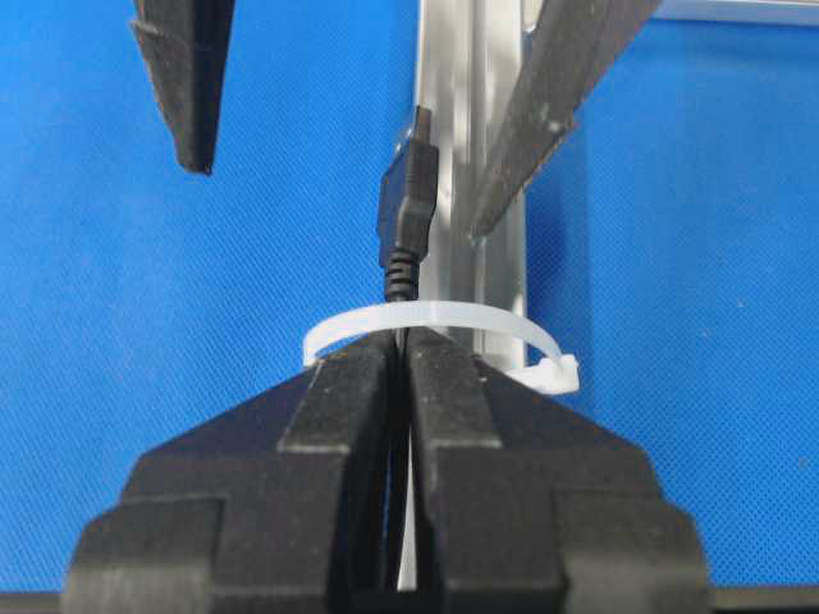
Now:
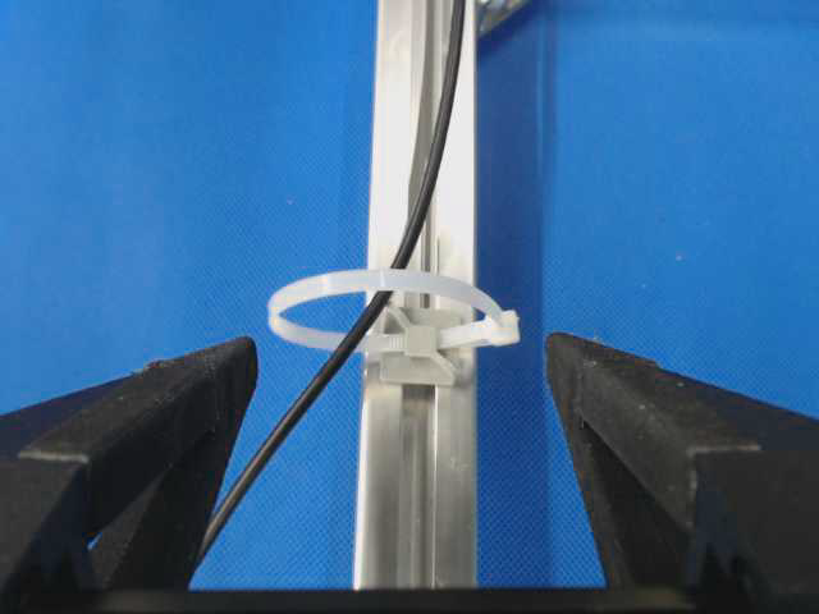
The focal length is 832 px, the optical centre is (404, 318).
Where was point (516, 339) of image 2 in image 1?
[576, 387]
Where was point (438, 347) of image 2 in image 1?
hidden
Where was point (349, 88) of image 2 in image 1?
[384, 123]
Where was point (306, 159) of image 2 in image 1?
[338, 194]
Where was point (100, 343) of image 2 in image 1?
[110, 387]
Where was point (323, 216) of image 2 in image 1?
[355, 255]
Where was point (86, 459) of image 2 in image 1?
on the gripper
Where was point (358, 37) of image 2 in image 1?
[394, 71]
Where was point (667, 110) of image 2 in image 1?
[721, 150]
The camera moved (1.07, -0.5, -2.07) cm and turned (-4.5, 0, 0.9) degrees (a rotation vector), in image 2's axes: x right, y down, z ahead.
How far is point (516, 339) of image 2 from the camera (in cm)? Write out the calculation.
Same point in image 1: (576, 387)
Lens distortion: small
Corrected for the turn = (576, 387) rotated by (4.5, 0, -0.9) degrees = (576, 319)
Disparity in x = 576 - 516 = 60 px
Pixels from centre = 576 - 404 = 172 px
Depth = (focal length · move right - pixels from centre · move ahead) / disparity = (832 · 1.07 - 172 · (-2.07)) / 60 = (890.24 - (-356.04)) / 60 = 1246.28 / 60 = 20.8 cm
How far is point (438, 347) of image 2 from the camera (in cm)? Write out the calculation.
Same point in image 1: hidden, so can't triangulate
Depth ≈ 20.8 cm
